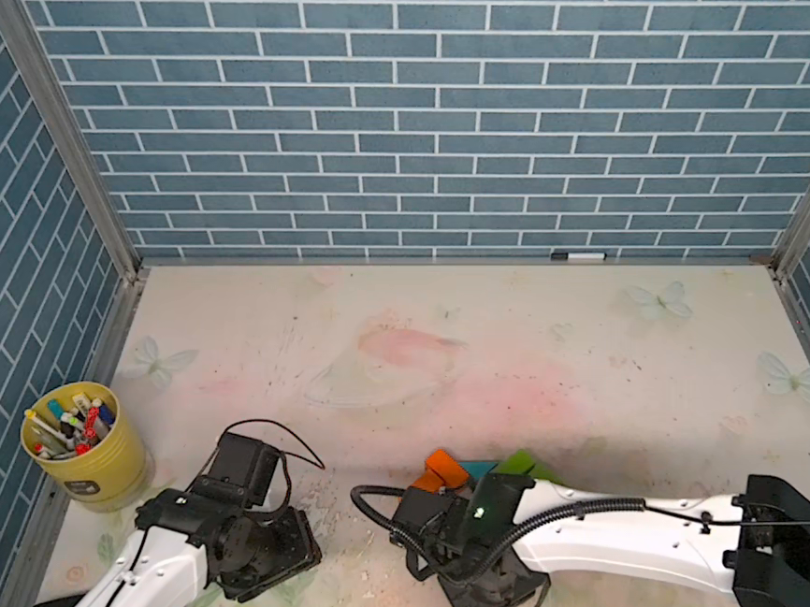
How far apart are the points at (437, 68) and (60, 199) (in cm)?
61.4
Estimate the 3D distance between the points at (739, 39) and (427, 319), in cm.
61.4
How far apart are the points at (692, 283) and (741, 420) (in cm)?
28.9
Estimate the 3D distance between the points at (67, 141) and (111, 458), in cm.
51.7
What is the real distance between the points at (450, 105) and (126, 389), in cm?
65.8
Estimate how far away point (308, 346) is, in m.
1.120
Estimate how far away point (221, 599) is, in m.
0.861
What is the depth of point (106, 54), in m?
0.968
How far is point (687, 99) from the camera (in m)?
1.024
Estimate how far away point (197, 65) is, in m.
0.982
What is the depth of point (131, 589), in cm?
51.6
